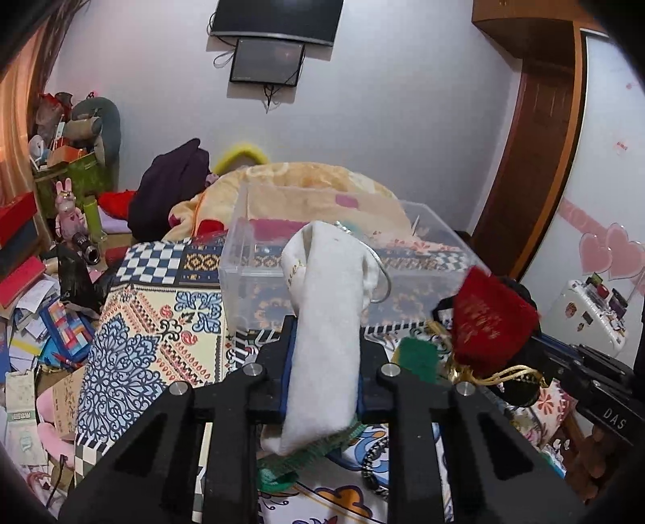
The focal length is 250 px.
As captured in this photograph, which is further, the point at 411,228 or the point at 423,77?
the point at 423,77

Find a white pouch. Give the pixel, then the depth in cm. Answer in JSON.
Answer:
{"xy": [326, 321], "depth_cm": 8.2}

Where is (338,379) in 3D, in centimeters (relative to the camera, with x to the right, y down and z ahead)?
(0.5, 3.6, 7.0)

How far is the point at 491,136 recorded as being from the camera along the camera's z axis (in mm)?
1649

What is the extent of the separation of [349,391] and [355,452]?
118mm

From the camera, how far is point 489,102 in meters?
1.44

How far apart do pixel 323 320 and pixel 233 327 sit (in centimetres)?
14.4

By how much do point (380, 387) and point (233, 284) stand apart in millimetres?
128

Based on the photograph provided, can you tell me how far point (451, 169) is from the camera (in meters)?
1.79

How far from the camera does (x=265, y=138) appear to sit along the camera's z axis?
1381 millimetres

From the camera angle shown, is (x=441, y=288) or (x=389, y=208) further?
(x=389, y=208)

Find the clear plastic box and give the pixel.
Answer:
[257,257]

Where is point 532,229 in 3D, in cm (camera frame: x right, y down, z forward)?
(167.8, -25.1, 144.6)

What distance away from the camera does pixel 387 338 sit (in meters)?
0.23

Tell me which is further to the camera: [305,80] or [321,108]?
[321,108]

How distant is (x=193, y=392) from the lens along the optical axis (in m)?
0.06

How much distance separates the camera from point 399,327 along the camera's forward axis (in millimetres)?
240

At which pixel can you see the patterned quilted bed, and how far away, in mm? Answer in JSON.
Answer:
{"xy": [161, 315], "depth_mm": 197}

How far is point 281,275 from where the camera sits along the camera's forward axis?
0.17 m

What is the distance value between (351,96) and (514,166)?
154.1 cm
